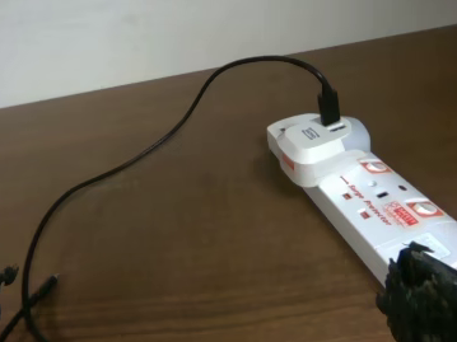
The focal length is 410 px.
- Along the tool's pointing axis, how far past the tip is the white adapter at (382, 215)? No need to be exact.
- 6 inches
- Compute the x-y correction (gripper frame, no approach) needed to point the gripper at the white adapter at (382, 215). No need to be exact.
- Right by 5 inches, down by 4 inches
